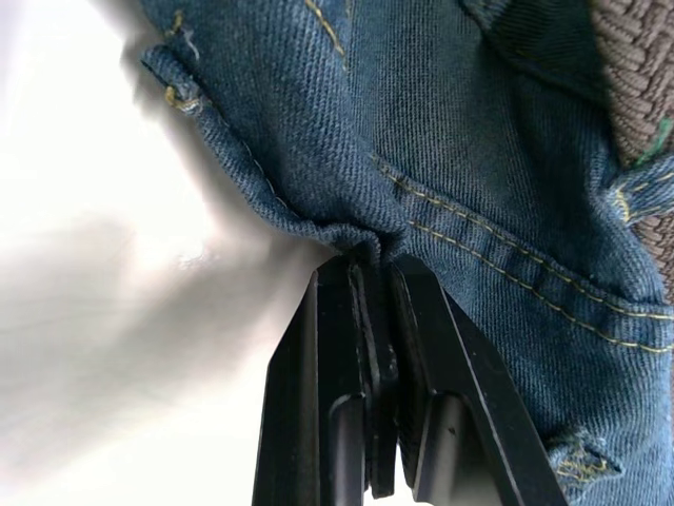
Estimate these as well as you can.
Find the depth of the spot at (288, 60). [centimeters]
6.3 centimeters
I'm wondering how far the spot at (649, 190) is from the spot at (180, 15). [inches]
3.7 inches
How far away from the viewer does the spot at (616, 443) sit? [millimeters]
86 millimeters
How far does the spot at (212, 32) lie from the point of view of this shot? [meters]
0.066 meters
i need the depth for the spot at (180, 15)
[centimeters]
6.8 centimeters
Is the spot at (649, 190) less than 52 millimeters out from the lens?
No
